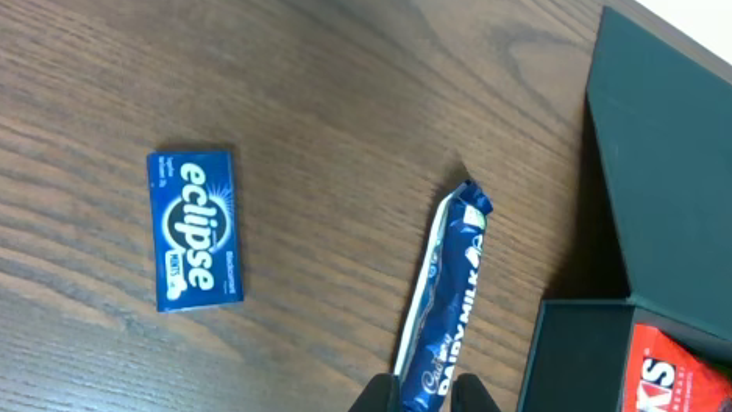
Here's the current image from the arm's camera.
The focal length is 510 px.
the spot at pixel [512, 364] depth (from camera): 0.319 meters
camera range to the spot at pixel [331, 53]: 0.314 meters
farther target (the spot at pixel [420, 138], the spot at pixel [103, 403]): The spot at pixel [420, 138]
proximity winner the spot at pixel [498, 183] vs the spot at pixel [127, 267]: The spot at pixel [127, 267]
